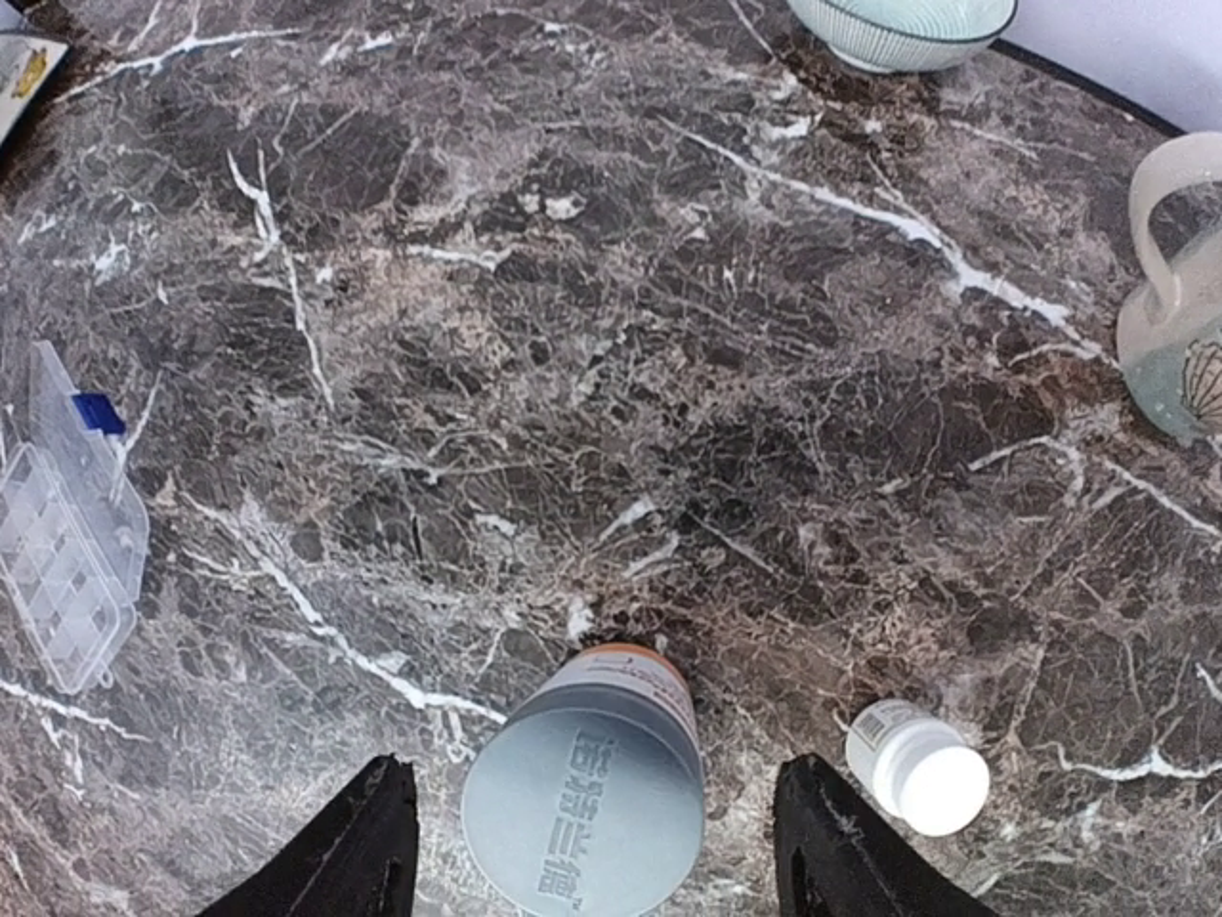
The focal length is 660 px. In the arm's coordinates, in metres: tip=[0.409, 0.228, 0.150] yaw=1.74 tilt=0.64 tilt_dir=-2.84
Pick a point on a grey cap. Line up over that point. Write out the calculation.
Grey cap: pixel (583, 810)
Where the gripper would land: (608, 749)
Offset right in the picture ≈ -0.005 m
Offset up in the picture ≈ -0.013 m
Picture right, in the arm's axes = (cos(yaw), sin(yaw)) = (cos(1.74), sin(1.74)) = (-0.168, 0.986)
Picture up, in the arm's axes = (-sin(yaw), cos(yaw)) = (-0.986, -0.168)
Move = offset right · picture right + offset up · picture up = -0.005 · (-0.168, 0.986) + (-0.013) · (-0.986, -0.168) = (0.014, -0.003) m
Target = tip + move = (0.409, 0.228) + (0.014, -0.003) = (0.423, 0.225) m
Distance to move = √(0.014² + (-0.003)²) = 0.014 m
Already lined up (within 0.02 m)? 0.014 < 0.02, so yes
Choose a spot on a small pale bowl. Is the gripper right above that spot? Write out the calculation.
Small pale bowl: pixel (881, 37)
Where the gripper would land: (608, 749)
Offset right in the picture ≈ 0.104 m
Offset up in the picture ≈ 0.230 m
Picture right, in the arm's axes = (cos(yaw), sin(yaw)) = (cos(1.74), sin(1.74)) = (-0.168, 0.986)
Picture up, in the arm's axes = (-sin(yaw), cos(yaw)) = (-0.986, -0.168)
Move = offset right · picture right + offset up · picture up = 0.104 · (-0.168, 0.986) + 0.230 · (-0.986, -0.168) = (-0.244, 0.064) m
Target = tip + move = (0.409, 0.228) + (-0.244, 0.064) = (0.165, 0.292) m
Distance to move = √((-0.244)² + 0.064²) = 0.252 m
Lined up (within 0.02 m)? 0.252 ≥ 0.02, so no
